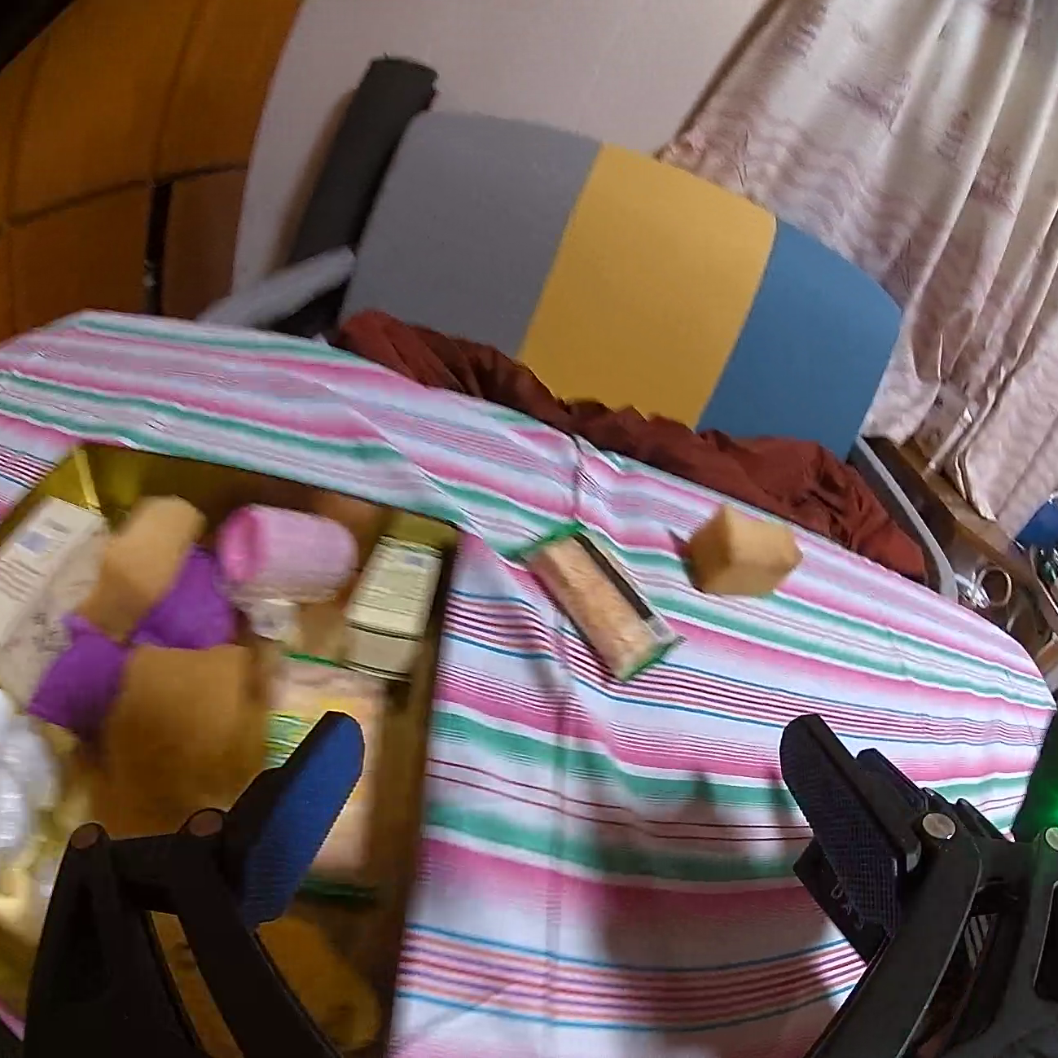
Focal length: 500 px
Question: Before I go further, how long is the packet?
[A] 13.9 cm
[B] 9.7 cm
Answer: [B]

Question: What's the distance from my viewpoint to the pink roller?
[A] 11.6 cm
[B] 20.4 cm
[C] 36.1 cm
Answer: [B]

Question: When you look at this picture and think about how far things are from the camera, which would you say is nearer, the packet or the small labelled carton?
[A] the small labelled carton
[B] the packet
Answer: [A]

